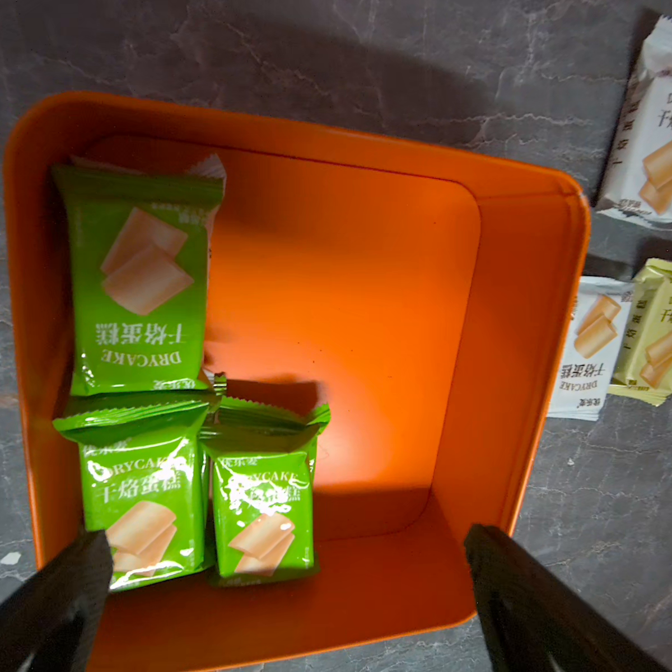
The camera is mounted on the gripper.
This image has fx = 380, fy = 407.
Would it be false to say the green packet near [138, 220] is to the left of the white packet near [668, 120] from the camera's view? no
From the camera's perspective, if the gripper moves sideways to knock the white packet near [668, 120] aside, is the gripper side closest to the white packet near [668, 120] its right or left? right
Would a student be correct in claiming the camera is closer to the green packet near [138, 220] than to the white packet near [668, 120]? yes
